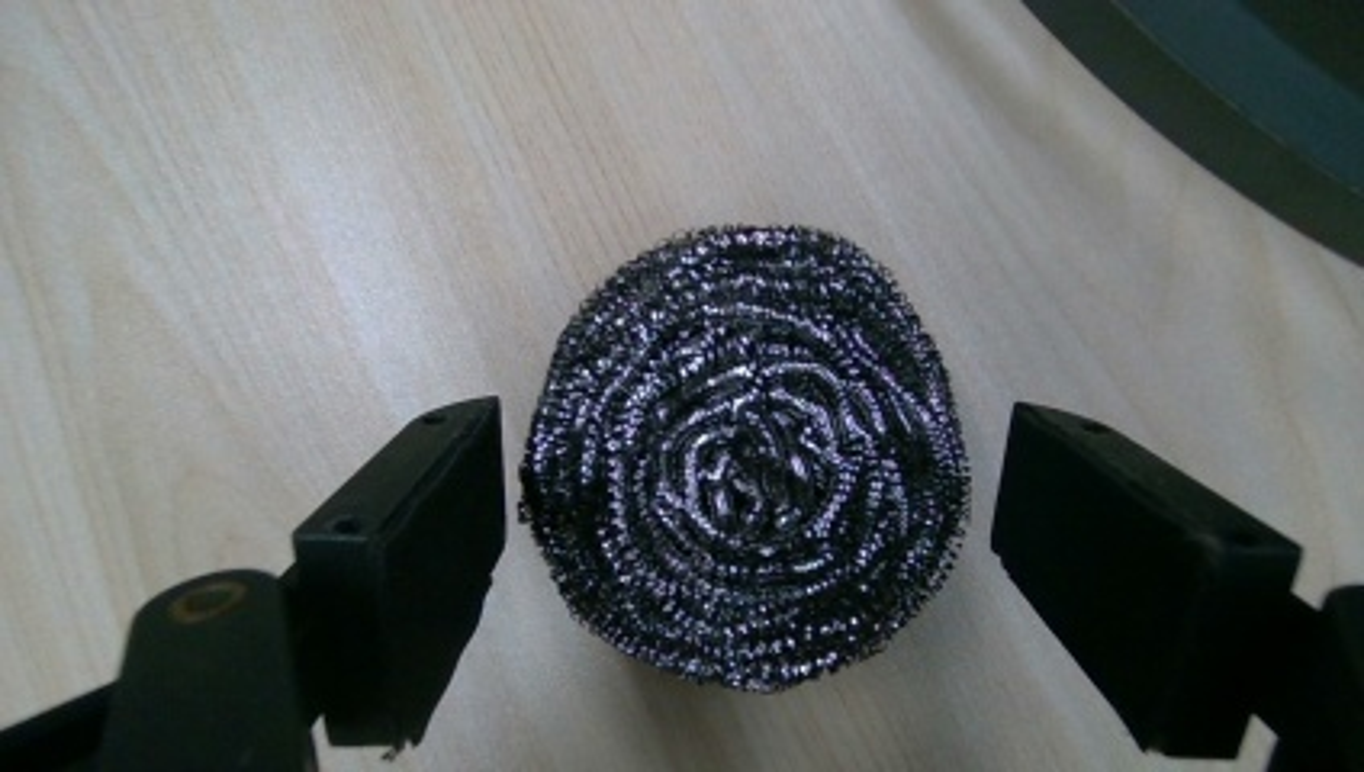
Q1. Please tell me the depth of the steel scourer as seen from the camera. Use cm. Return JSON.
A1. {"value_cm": 9}

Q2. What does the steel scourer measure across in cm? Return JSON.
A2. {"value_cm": 6}

